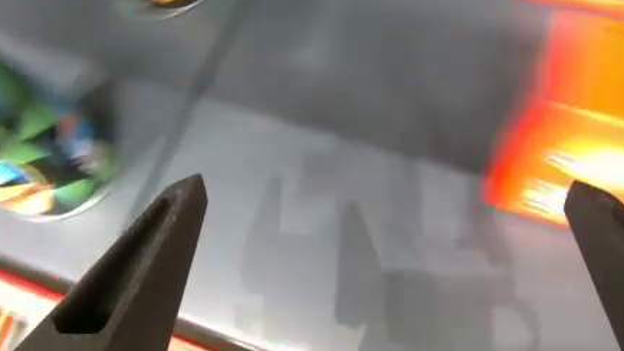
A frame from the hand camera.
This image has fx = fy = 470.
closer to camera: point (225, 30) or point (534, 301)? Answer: Point (534, 301)
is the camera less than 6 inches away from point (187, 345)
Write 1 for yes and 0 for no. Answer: 0
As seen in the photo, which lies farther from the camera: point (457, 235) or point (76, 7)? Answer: Point (76, 7)
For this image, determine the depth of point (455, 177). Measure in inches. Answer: Around 10.5 inches
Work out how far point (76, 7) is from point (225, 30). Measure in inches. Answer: Around 4.3 inches
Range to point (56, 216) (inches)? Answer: Around 11.0 inches
